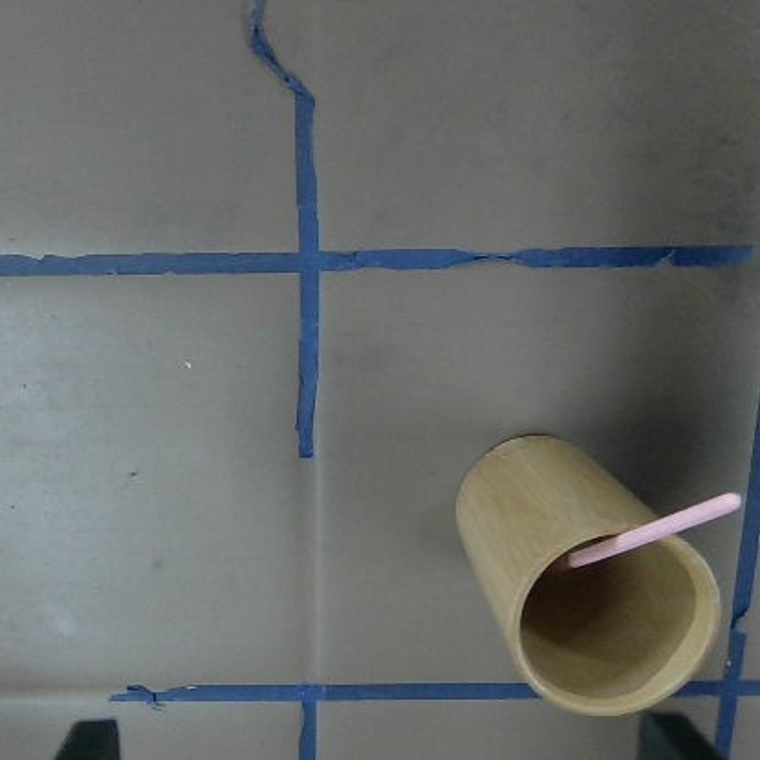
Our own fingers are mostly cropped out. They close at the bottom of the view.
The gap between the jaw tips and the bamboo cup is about 25.6 cm.
